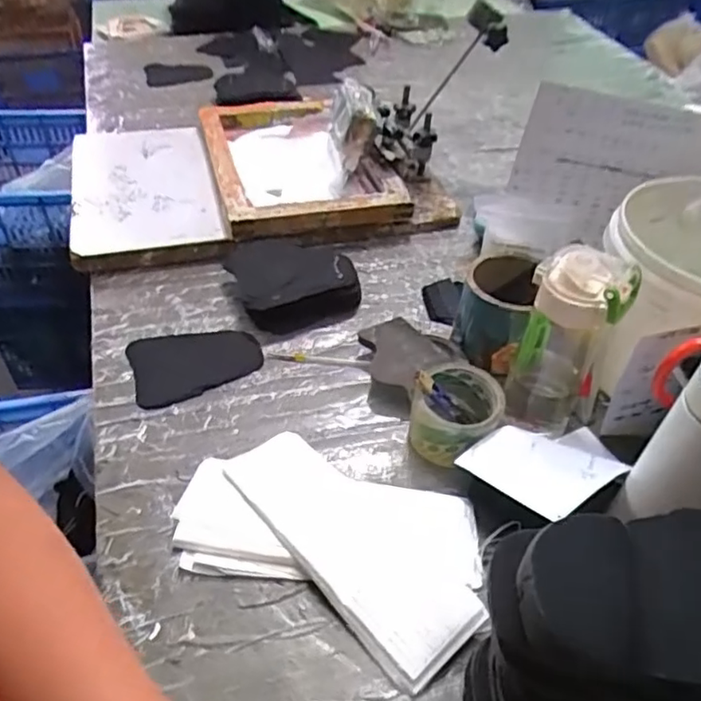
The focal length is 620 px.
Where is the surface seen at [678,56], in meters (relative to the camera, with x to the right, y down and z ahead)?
(1.177, -1.057, 2.234)

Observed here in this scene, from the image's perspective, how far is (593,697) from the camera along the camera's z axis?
37.0cm

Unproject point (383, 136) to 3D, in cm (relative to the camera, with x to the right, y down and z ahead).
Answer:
(4.9, -31.5, 91.6)

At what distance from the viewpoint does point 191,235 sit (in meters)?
0.852

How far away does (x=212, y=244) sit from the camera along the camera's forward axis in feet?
2.774

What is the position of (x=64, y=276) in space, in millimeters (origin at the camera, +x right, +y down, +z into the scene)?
(-645, -168, 1402)

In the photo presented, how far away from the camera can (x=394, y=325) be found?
74.8 cm

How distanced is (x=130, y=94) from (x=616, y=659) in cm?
121.2

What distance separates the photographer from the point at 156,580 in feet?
1.764

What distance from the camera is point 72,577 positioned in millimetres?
351

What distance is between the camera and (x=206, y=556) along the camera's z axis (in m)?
0.549

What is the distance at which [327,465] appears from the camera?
62.5 centimetres

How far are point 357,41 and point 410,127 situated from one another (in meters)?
0.559

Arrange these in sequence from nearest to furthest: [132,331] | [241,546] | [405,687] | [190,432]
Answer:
1. [405,687]
2. [241,546]
3. [190,432]
4. [132,331]

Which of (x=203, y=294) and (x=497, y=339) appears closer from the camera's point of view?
(x=497, y=339)

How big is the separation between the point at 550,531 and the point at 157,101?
1085mm

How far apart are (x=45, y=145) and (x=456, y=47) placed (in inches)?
39.80

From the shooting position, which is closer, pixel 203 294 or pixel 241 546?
pixel 241 546

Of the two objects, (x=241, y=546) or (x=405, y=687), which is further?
(x=241, y=546)

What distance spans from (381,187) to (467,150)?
0.947 ft

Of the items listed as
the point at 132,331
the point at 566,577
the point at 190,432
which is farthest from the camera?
the point at 132,331

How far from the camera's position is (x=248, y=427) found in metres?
0.667

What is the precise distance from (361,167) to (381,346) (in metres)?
0.349
